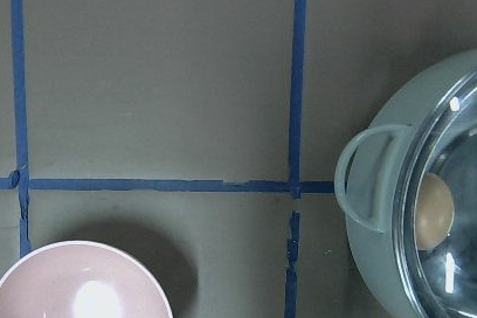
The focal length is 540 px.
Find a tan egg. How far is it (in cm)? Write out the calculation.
Location: (435, 205)
Edge pixels: (434, 174), (434, 247)
Size in pixels = 247 - 174 = 73 px
Actual size ≈ 5.4 cm
Depth = focal length × actual size / size in pixels = 540 × 5.4 / 73 = 39.9 cm
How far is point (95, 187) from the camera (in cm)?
48.1
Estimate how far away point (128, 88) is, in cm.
46.8
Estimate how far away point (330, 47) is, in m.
0.460
